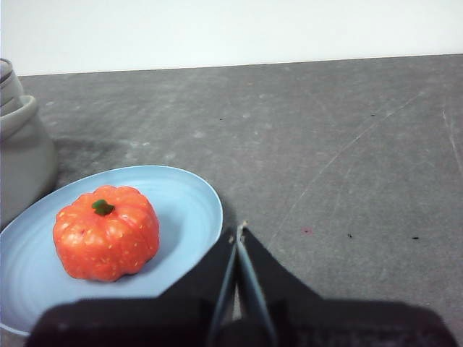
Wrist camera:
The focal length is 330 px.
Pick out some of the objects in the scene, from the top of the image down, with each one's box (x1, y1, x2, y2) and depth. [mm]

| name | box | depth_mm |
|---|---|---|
| gray pot | [0, 95, 57, 228] | 314 |
| light blue plate | [0, 166, 223, 335] | 273 |
| orange toy pumpkin | [53, 186, 159, 281] | 240 |

